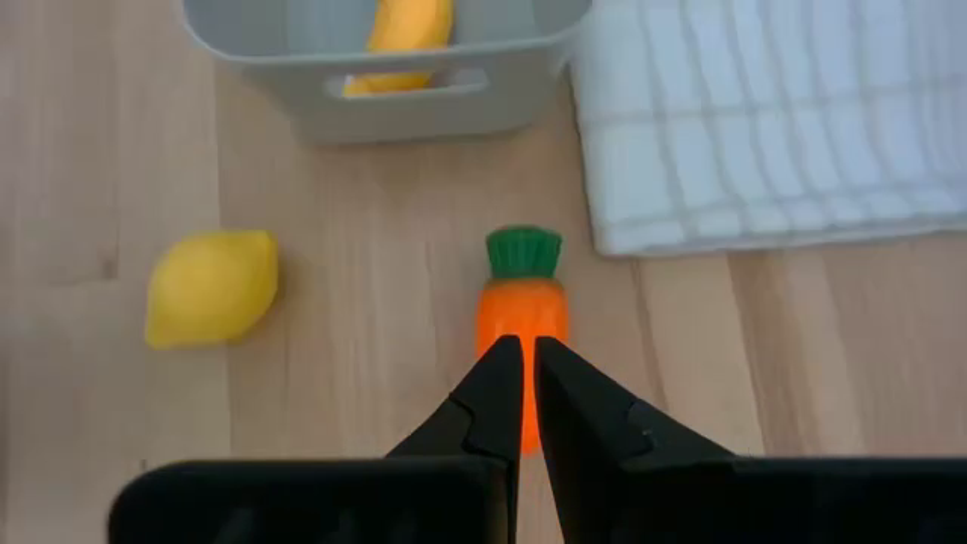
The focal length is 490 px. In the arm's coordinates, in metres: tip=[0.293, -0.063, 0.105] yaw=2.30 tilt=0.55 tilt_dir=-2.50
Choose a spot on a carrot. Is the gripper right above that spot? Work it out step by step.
Carrot: at (520, 309)
Spot straight below the gripper: (498, 369)
Offset right in the picture ≈ 0.007 m
Offset up in the picture ≈ 0.022 m
Picture right, in the arm's axes = (cos(yaw), sin(yaw)) = (cos(2.30), sin(2.30)) = (-0.666, 0.746)
Picture up, in the arm's axes = (-sin(yaw), cos(yaw)) = (-0.746, -0.666)
Move = offset right · picture right + offset up · picture up = 0.007 · (-0.666, 0.746) + 0.022 · (-0.746, -0.666) = (-0.021, -0.009) m
New position = tip + move = (0.293, -0.063) + (-0.021, -0.009) = (0.272, -0.072) m
Length of the move = √((-0.021)² + (-0.009)²) = 0.023 m
Lined up (within 0.02 m)? 0.023 ≥ 0.02, so no
